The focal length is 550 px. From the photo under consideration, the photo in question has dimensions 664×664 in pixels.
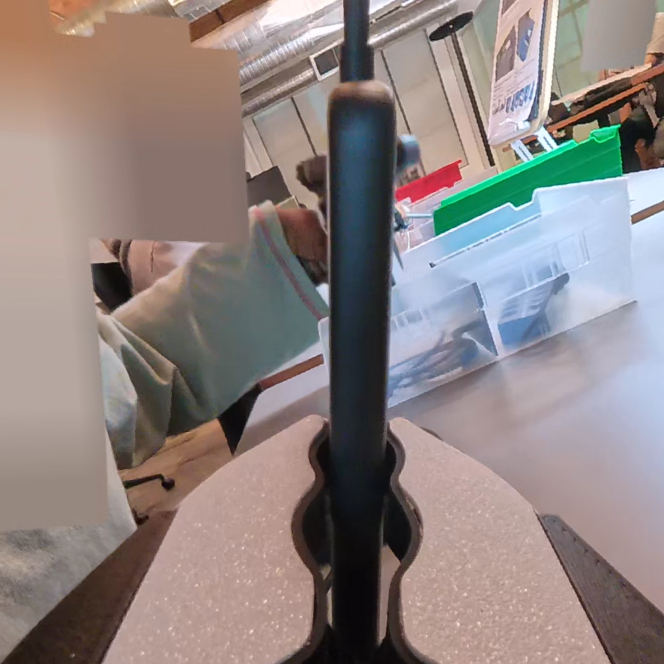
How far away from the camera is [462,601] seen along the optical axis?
0.07 meters

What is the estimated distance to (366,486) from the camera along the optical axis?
105 mm

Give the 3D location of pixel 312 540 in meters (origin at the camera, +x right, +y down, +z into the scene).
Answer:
(-0.003, 0.040, 0.096)

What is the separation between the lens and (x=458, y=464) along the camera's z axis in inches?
4.09

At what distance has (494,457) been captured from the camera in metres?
0.34

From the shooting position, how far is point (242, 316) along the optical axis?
607 millimetres

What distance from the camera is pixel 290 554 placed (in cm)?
8.1

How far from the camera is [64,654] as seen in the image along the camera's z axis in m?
0.06

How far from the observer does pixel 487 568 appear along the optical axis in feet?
0.25

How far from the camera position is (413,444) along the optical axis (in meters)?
0.11

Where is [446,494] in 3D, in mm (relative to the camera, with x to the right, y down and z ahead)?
(21, 30, 94)
